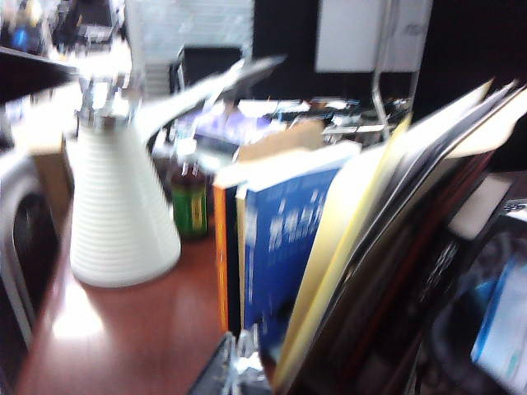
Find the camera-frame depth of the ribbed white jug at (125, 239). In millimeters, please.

Estimated at 541 mm.

